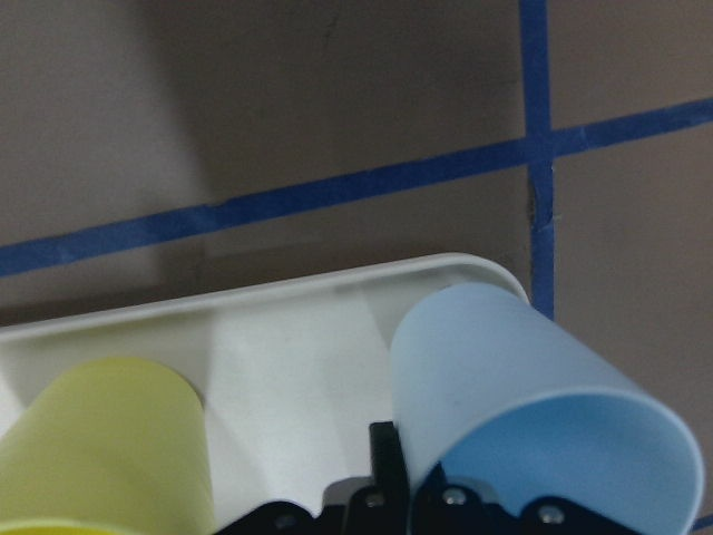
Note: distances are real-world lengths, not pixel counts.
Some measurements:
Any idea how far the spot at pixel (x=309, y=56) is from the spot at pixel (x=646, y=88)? around 12.7 cm
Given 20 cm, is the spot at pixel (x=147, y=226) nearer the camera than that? yes
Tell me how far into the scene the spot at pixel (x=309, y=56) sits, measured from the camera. around 16.4 cm
